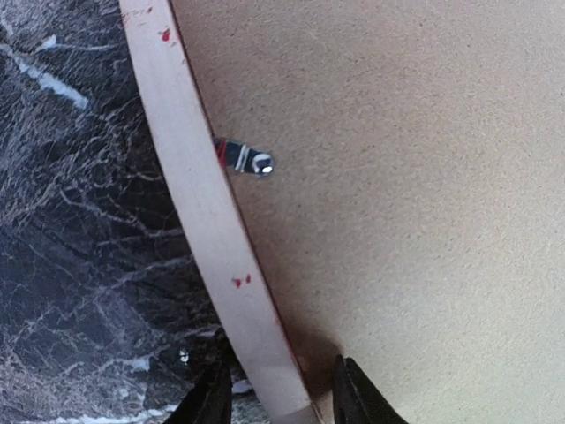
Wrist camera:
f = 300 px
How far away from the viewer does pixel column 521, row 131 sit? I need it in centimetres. Approximately 9.6 cm.
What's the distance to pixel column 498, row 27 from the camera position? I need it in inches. Roughly 3.7 in.
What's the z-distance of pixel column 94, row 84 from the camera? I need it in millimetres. Roughly 93 mm from the viewpoint.
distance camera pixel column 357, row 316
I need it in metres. 0.099 m from the camera.
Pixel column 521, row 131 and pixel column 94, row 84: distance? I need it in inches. Straight line: 6.8 in.
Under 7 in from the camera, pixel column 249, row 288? Yep
